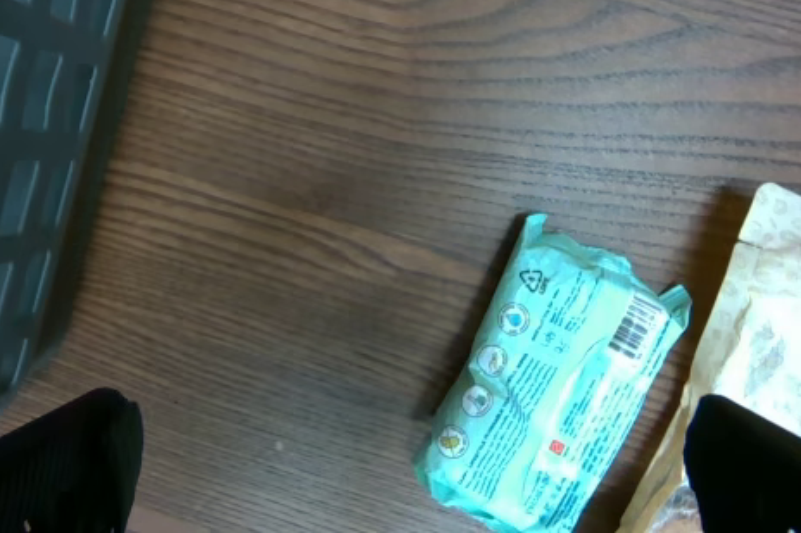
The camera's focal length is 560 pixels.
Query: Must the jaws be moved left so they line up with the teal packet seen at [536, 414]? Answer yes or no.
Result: no
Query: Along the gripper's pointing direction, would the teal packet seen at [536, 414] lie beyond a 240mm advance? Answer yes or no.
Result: no
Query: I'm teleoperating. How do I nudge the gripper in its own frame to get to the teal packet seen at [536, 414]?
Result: right: 53mm, down: 98mm and forward: 100mm
